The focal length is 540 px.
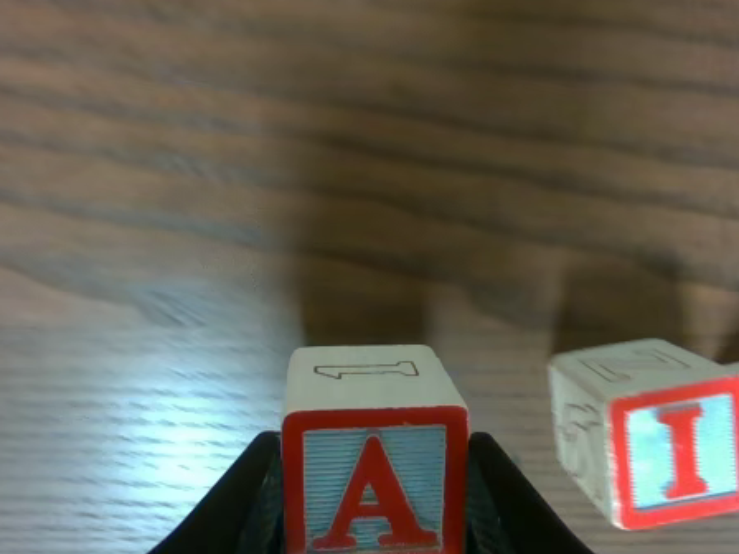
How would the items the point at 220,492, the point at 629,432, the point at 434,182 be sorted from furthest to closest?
1. the point at 434,182
2. the point at 629,432
3. the point at 220,492

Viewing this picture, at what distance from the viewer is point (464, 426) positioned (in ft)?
0.279

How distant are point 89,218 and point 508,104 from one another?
0.102 m

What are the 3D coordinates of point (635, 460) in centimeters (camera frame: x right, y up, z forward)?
(5.4, -3.7, 10.7)

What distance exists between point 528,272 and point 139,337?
0.096 m

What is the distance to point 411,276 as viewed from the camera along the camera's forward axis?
131mm

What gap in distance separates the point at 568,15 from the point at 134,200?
0.111 m

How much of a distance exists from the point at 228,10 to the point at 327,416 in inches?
3.69

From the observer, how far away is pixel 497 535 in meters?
0.069

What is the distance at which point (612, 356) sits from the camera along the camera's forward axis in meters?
0.127

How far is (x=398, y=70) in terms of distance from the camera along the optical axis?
0.125 metres

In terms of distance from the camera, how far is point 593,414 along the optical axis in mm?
112

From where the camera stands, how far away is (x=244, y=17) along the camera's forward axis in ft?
0.397

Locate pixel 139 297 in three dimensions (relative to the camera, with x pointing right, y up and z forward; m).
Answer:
(-0.055, -0.005, 0.128)

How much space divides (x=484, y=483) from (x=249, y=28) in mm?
107

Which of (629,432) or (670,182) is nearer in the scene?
(629,432)

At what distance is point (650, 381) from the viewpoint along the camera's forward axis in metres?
0.110

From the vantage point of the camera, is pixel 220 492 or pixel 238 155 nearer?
pixel 220 492

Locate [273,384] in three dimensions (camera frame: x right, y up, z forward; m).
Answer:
(-0.024, -0.027, 0.132)

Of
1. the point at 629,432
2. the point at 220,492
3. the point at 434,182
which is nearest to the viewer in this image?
the point at 220,492

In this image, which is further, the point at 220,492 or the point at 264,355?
the point at 264,355

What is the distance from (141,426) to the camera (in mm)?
132
